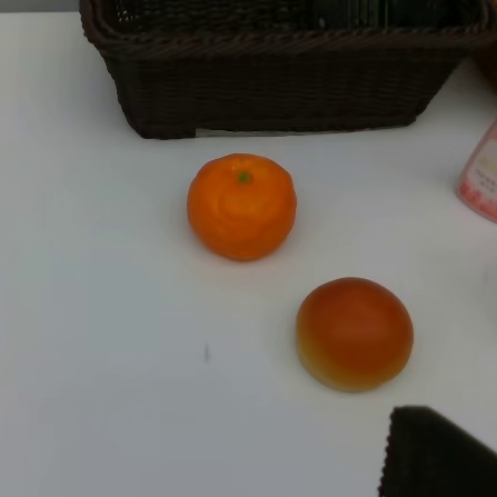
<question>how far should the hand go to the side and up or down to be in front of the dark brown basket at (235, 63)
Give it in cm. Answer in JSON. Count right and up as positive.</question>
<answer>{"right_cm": 4.4, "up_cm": 2.5}</answer>
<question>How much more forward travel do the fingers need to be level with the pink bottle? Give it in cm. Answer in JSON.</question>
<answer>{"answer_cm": 32.3}</answer>
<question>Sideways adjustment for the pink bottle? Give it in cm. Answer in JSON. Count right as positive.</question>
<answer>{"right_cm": 20.6}</answer>
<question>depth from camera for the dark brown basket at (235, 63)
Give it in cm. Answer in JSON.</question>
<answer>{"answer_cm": 44.2}</answer>
